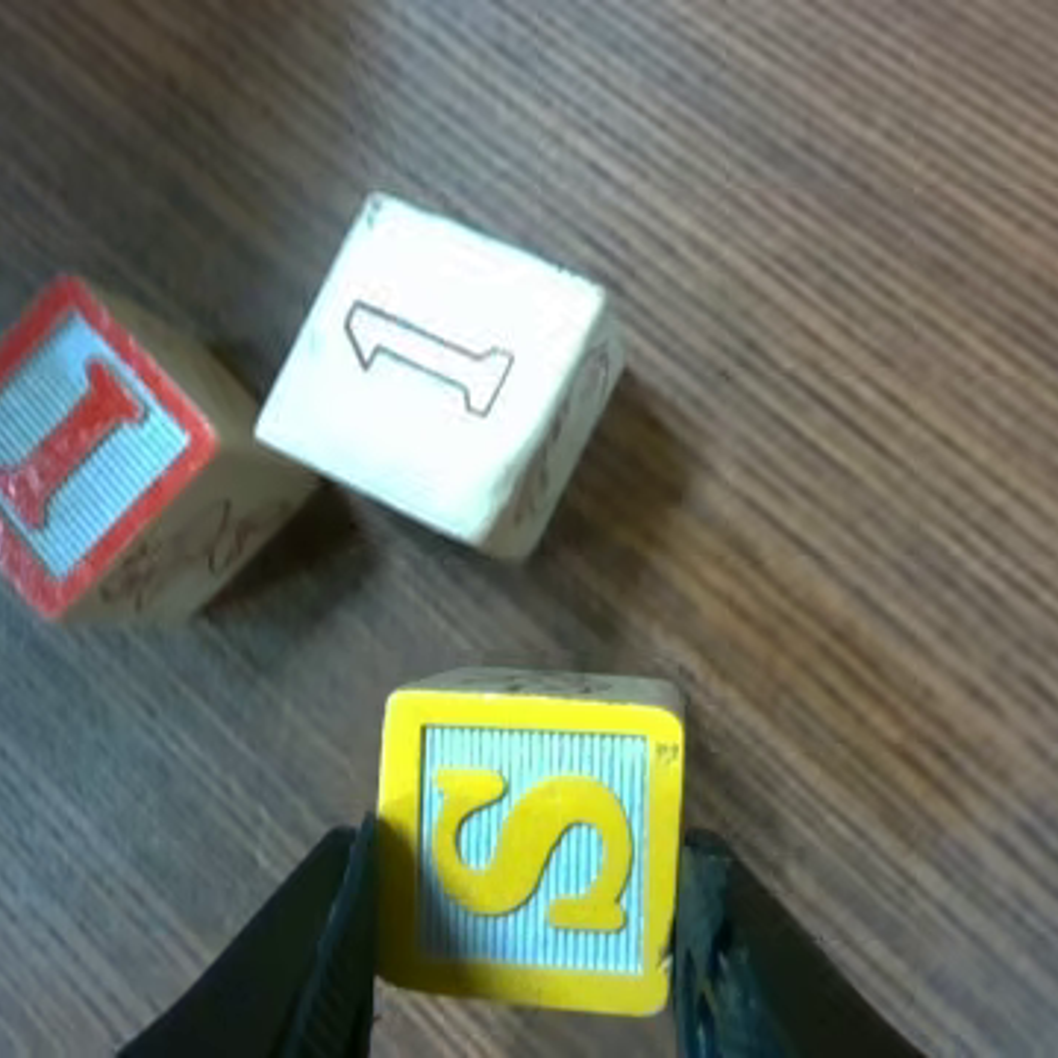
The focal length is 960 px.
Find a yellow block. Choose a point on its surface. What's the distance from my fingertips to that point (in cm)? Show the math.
Where the fingertips would meet: pixel (526, 876), depth ≈ 9.5 cm
Yellow block: pixel (527, 812), depth ≈ 9.0 cm
Ahead = object depth - fingertip depth = 9.0 - 9.5 = -0.5 cm
Right of the fingertips ≈ 0.0 cm
Down from the fingertips ≈ -0.8 cm
Distance = sqrt(ahead^2 + right^2 + down^2) = sqrt((-0.5)^2 + 0.0^2 + (-0.8)^2) = 0.9 cm
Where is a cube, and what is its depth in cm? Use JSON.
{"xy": [110, 483], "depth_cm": 10.6}
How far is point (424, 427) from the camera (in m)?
0.100
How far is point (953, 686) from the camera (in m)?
0.117
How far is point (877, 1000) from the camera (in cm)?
11.5
